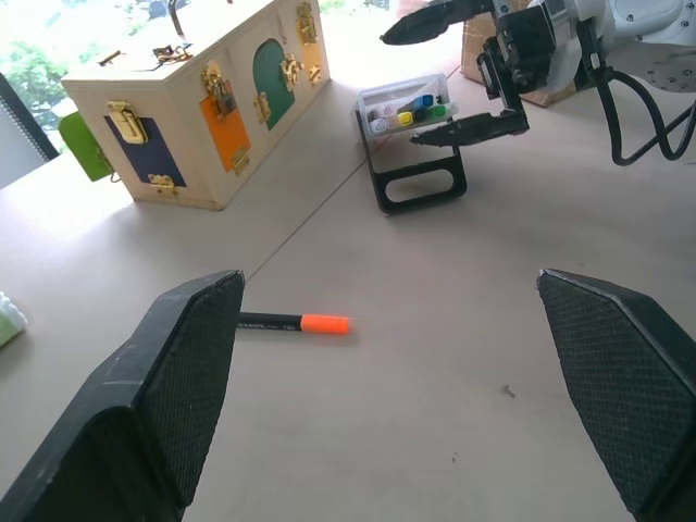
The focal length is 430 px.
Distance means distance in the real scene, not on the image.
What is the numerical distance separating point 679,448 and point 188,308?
0.257 feet

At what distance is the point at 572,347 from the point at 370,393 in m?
0.181

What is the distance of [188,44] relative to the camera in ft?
1.211

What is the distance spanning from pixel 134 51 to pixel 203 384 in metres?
0.403

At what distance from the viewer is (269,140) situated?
1.547 feet

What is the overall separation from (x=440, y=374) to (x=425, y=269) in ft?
0.292

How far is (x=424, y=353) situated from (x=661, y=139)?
25.4cm

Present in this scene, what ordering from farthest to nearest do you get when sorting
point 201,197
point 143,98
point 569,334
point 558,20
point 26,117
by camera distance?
1. point 26,117
2. point 201,197
3. point 143,98
4. point 558,20
5. point 569,334

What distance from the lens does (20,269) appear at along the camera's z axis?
1.296 feet

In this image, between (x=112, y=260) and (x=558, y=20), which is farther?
(x=112, y=260)

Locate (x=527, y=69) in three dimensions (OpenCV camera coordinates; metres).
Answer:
(0.121, -0.132, 0.286)

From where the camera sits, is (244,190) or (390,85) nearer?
(390,85)

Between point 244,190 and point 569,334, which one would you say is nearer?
point 569,334

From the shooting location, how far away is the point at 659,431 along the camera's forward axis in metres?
0.063

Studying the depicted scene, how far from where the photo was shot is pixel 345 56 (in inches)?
25.14

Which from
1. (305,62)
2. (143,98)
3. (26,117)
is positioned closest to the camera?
(143,98)

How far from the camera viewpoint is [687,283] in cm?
27.8

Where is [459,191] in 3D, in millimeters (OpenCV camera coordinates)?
(97, -63, 372)

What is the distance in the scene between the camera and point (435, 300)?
298 millimetres

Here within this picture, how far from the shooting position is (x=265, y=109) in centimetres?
45.6

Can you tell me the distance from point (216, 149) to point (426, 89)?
19.3 centimetres

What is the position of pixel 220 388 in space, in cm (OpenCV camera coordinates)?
(-2.5, 2.4, 8.4)

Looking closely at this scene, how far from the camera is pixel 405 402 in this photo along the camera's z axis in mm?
248
